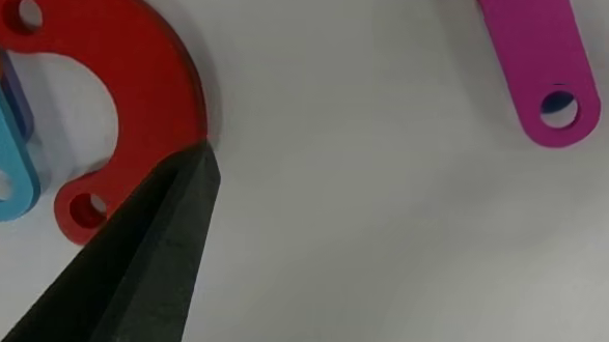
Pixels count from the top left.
Check whether pixel [149, 196] lies at a greater depth than pixel [403, 315].
a. Yes
b. No
b
For this image, determine the depth of pixel [261, 129].
a. 0.181 m
b. 0.256 m
a
Tell me the distance from the viewpoint to pixel [389, 95].
a. 0.039 m
b. 0.171 m
c. 0.082 m
d. 0.019 m
b
How far does the camera sit from pixel [469, 295]?
a. 0.089 m
b. 0.021 m
c. 0.044 m
d. 0.180 m
d
Estimate how far from the lens pixel [441, 254] is.
a. 0.179 m
b. 0.448 m
c. 0.283 m
d. 0.113 m
a
